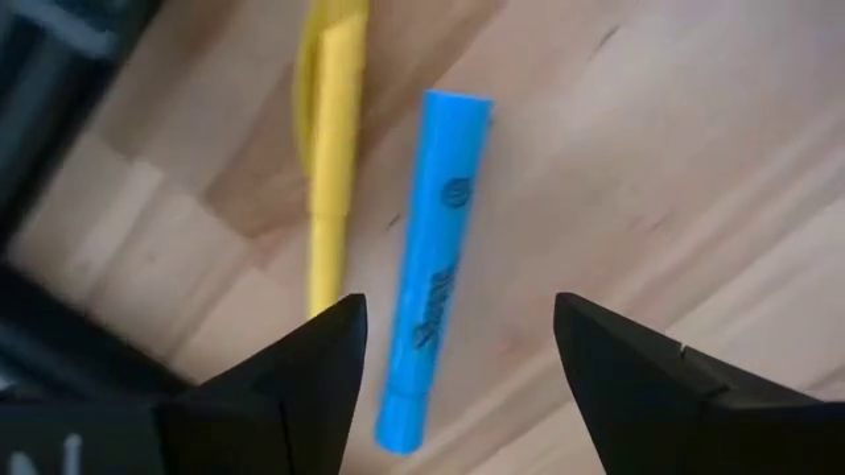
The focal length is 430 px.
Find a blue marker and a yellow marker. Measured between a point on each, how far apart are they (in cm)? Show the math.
Blue marker: pixel (433, 264), depth ≈ 12.1 cm
Yellow marker: pixel (330, 185), depth ≈ 12.2 cm
Gap in the image plane ≈ 3.7 cm
Depth gap = 12.2 - 12.1 = 0.1 cm
Total distance = √(gap in the image plane² + depth gap²) = √(3.7² + 0.1²) = 3.7 cm
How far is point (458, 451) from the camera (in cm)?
16.5
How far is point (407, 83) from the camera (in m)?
0.120
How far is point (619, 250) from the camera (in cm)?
13.6
